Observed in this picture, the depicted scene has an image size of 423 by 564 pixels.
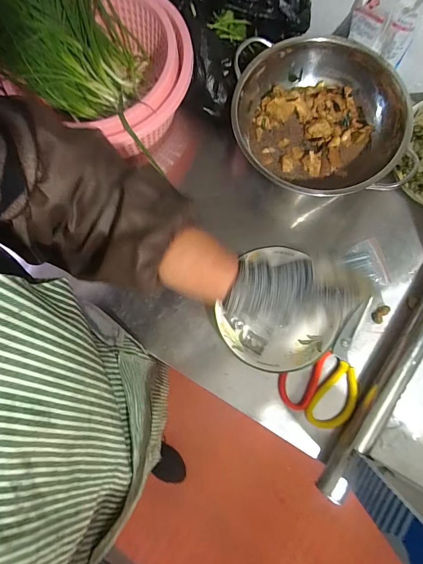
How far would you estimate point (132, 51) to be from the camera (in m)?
0.528

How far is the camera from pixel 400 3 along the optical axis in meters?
0.434

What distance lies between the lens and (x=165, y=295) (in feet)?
1.631

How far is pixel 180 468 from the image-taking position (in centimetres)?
114.1

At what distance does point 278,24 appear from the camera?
19.19 inches

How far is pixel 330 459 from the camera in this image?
0.451 meters

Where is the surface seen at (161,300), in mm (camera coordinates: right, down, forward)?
(-77, 28, 498)

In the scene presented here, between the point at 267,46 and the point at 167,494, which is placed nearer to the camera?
the point at 267,46

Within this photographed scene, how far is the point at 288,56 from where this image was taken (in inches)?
19.75

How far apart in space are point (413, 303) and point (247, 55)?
0.468 meters

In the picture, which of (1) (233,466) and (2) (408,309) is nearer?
(2) (408,309)

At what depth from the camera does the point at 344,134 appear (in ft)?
1.694

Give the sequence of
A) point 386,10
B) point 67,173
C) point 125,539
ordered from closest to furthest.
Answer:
point 67,173, point 386,10, point 125,539

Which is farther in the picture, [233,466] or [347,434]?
[233,466]

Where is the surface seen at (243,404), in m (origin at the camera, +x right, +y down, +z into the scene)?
(0.046, 0.178, 0.478)

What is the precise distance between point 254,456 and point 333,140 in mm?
1174

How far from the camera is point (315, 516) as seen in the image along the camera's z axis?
3.657 ft

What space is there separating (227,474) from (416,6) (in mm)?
1382

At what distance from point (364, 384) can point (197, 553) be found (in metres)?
1.008

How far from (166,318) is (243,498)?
101.8 centimetres

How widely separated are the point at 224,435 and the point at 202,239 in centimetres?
120.3

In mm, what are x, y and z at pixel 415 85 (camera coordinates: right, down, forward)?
(337, -325, 527)

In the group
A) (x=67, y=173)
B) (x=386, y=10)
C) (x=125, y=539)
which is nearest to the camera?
(x=67, y=173)
